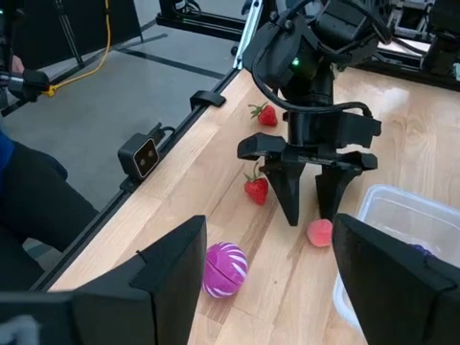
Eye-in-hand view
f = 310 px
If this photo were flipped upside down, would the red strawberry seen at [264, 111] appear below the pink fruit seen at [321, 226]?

yes

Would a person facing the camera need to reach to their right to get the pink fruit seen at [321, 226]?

no

